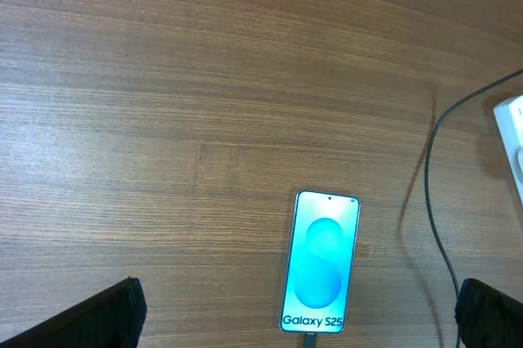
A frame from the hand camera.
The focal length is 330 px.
(1) Edge to edge, how wide is the phone? Roughly is fine.
Solution: 3 in
(2) How much does the phone measure along its longest side? Roughly is fine.
Solution: 6 in
(3) How far off is the phone from whoever took this picture? Roughly is fine.
Solution: 13 in
